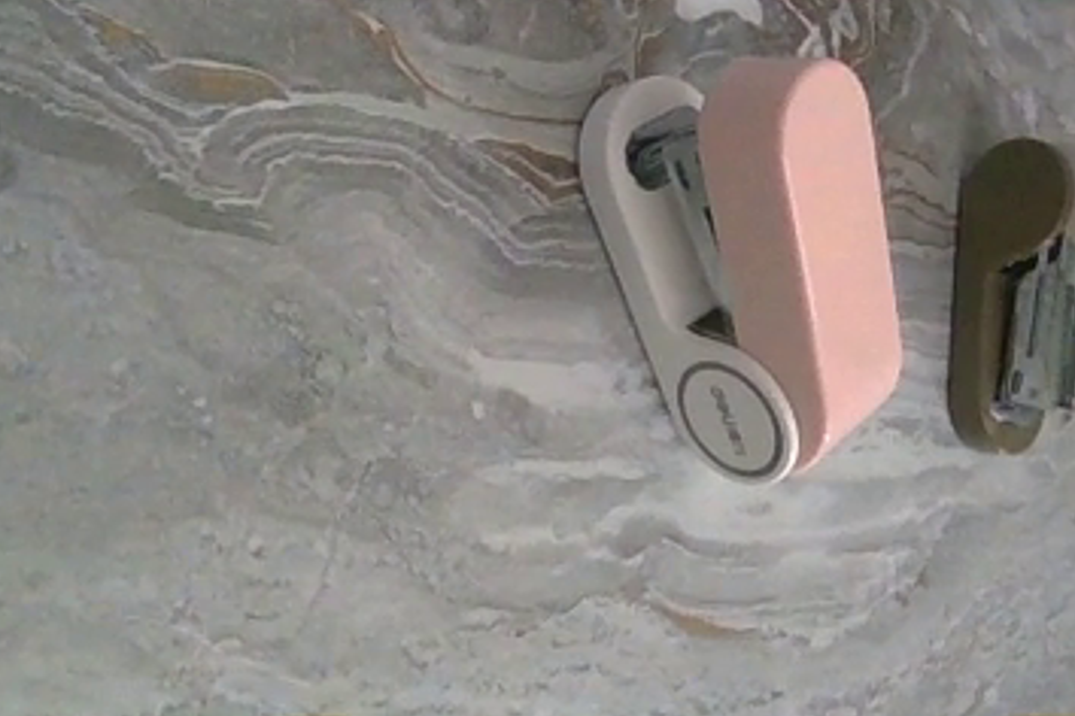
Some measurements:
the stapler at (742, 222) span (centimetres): 6.1
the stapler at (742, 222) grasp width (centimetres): 4.2
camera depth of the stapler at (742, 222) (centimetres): 17.1
